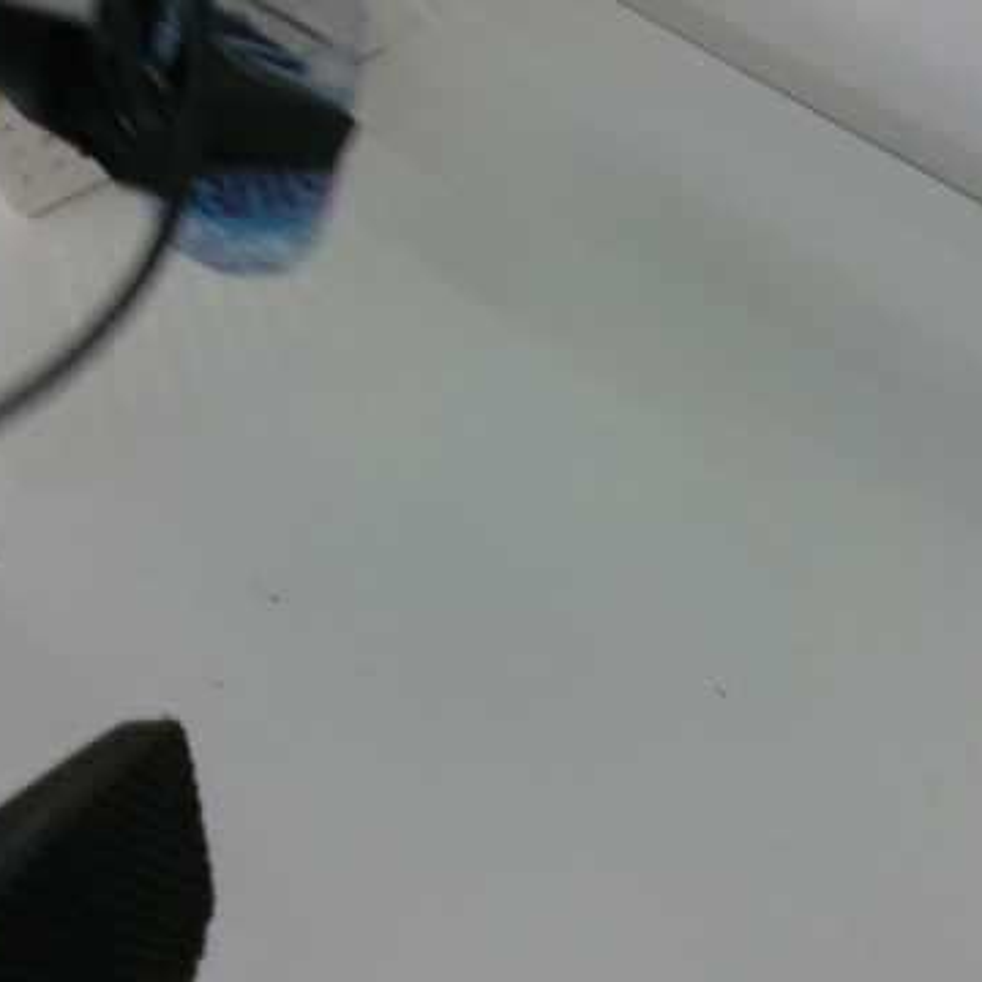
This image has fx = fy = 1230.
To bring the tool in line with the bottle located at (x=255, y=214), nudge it left.
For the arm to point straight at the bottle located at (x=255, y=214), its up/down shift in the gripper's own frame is 1.8 cm up.
